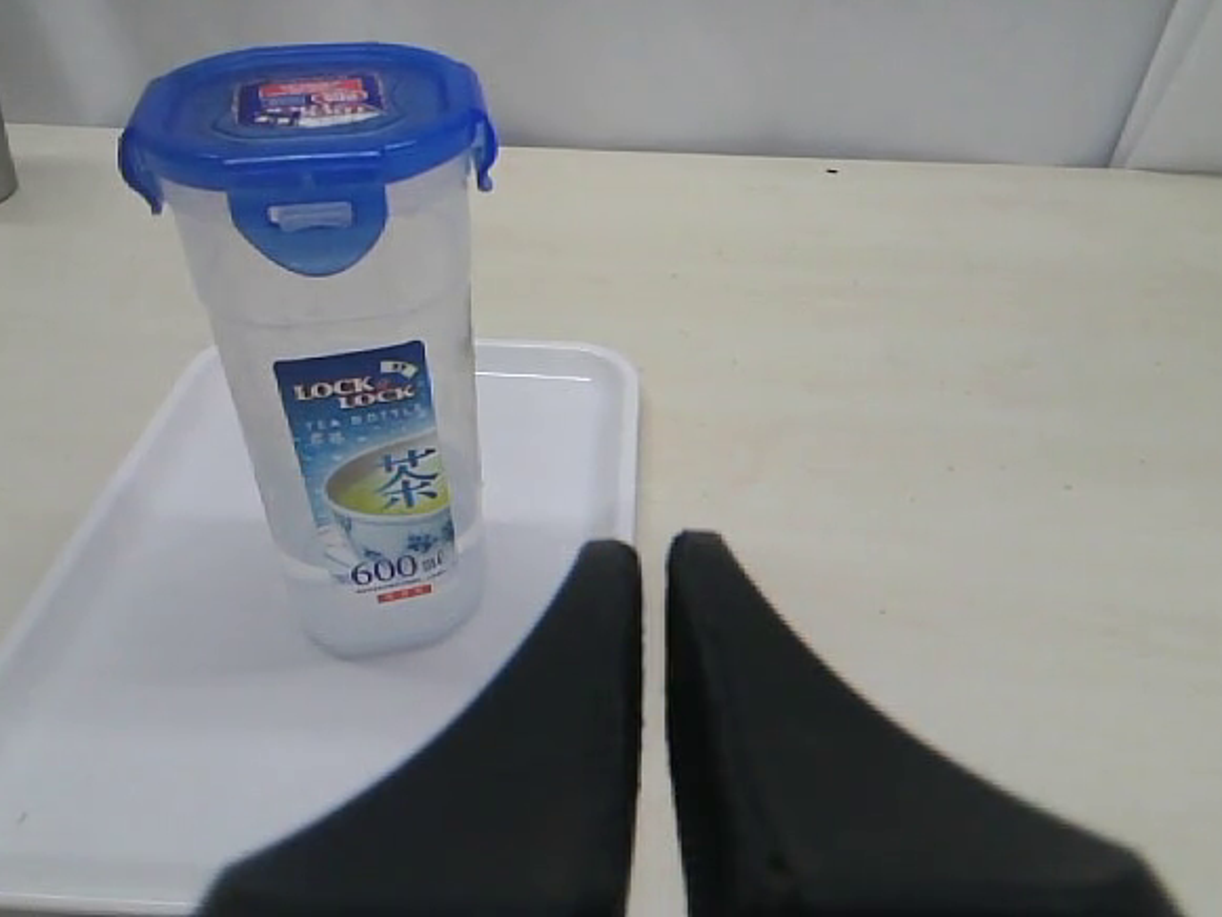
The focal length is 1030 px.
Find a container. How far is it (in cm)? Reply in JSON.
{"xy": [308, 165], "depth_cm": 22.7}
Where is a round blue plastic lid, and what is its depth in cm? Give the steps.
Position in the image: (308, 116)
Edges: (122, 135), (485, 110)
Apparent span = √((485 − 122)² + (135 − 110)²) = 364 px
Real span ≈ 8.3 cm
Depth = focal length × real span / apparent span = 1030 × 8.3 / 364 = 23.5 cm
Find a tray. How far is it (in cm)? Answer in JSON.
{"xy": [154, 726], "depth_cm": 31.6}
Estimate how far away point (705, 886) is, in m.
0.083
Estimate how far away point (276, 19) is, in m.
0.661
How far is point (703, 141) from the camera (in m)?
0.684
